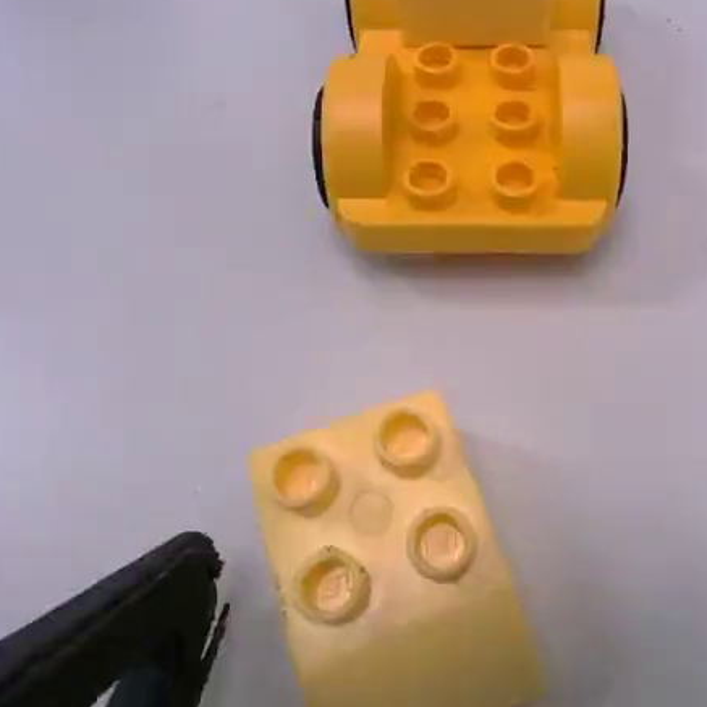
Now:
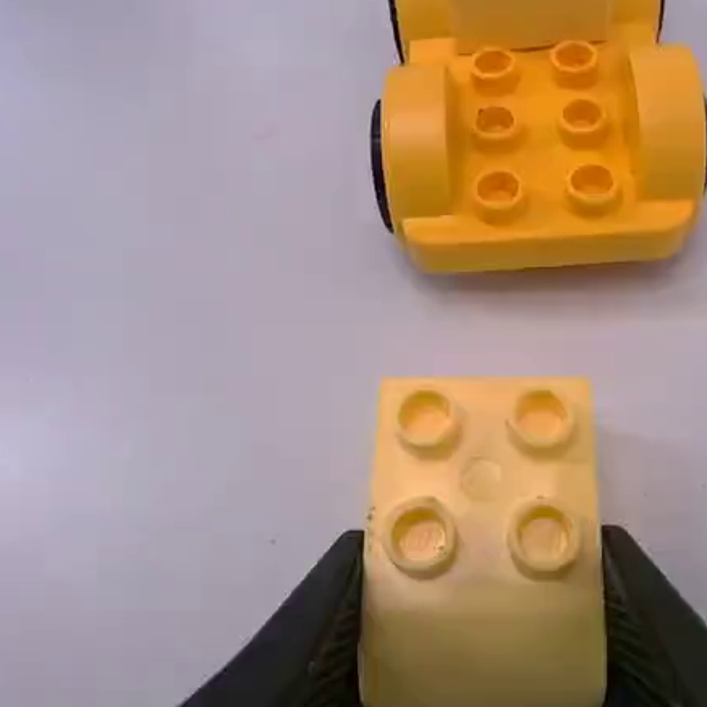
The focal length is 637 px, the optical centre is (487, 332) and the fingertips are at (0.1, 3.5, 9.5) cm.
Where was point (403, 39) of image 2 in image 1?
[355, 28]
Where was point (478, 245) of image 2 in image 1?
[405, 228]
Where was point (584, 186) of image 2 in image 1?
[507, 181]
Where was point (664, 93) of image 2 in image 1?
[585, 99]
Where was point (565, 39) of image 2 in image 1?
[506, 41]
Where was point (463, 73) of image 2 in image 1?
[407, 65]
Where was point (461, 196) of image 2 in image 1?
[394, 181]
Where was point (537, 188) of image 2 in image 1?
[466, 179]
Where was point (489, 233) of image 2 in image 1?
[417, 218]
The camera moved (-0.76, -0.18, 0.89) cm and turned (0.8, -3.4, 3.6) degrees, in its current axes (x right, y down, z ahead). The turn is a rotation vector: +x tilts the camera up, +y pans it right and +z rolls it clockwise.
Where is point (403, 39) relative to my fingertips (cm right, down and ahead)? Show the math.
Same point in image 1: (355, 28)
Lens distortion: small, but the point shifts too little to triangulate reliably
Depth by eye ~ 13.6 cm
Right of the camera = (x - centre x) * depth / focal length = (403 - 487) * 13.6 / 637 = -1.8 cm
Down from the camera = (y - centre y) * depth / focal length = (39 - 332) * 13.6 / 637 = -6.3 cm
From the fingertips = (right, down, depth) - fingertips = (-1.8, -6.3, 13.6) - (0.1, 3.5, 9.5) = (-1.9, -9.8, 4.1) cm
Between the fingers? no
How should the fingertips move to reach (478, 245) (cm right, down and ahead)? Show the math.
Same point in image 1: (405, 228)
Lens distortion: small
Without the rotation = (405, 228) rotated by (-0.8, 3.4, -3.6) degrees = (437, 242)
Disparity in x = 437 - 478 = -41 px
Pixels from centre = 437 - 487 = -50 px
Depth = (focal length * move right - pixels from centre * move ahead) / disparity = (637 * (-0.76) - (-50) * 0.89) / (-41) = (-484.12 - (-44.5)) / (-41) = -439.62 / (-41) = 10.7 cm
Right of the camera = (x - centre x) * depth / focal length = (478 - 487) * 10.7 / 637 = -0.2 cm
Down from the camera = (y - centre y) * depth / focal length = (245 - 332) * 10.7 / 637 = -1.5 cm
From the fingertips = (right, down, depth) - fingertips = (-0.2, -1.5, 10.7) - (0.1, 3.5, 9.5) = (-0.3, -5.0, 1.2) cm
Between the fingers? no
